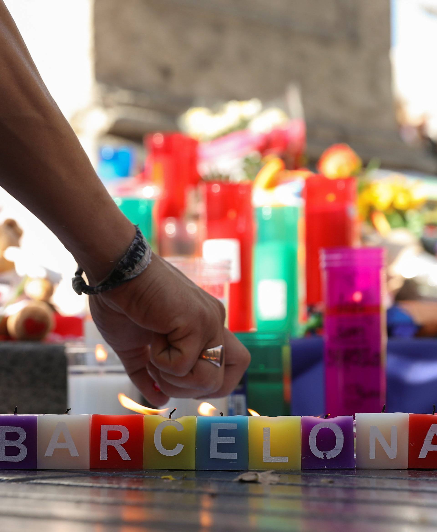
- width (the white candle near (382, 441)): 4.5 cm
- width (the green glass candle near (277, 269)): 5.8 cm
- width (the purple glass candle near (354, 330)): 6.3 cm
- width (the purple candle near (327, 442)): 4.5 cm
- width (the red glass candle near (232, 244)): 6.6 cm
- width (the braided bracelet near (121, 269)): 1.6 cm
